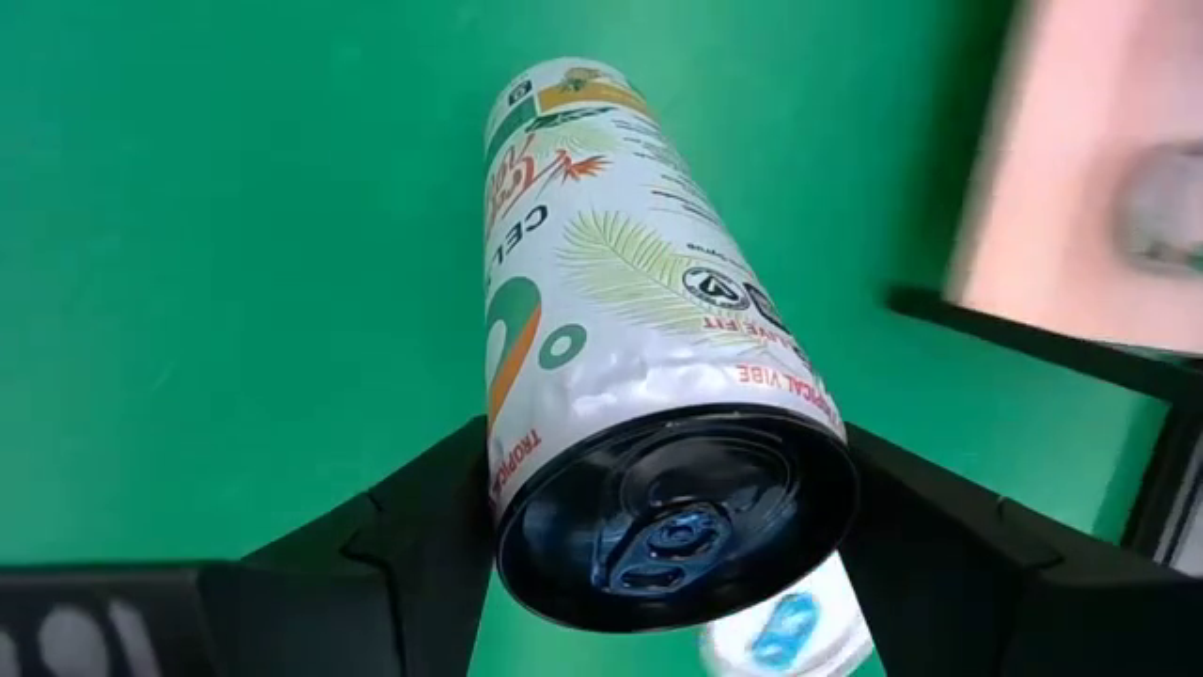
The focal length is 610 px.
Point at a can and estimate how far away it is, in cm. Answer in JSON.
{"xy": [673, 476], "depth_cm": 8.2}
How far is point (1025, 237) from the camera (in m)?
0.263
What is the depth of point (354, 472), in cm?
27.0
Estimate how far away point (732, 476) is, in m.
0.084
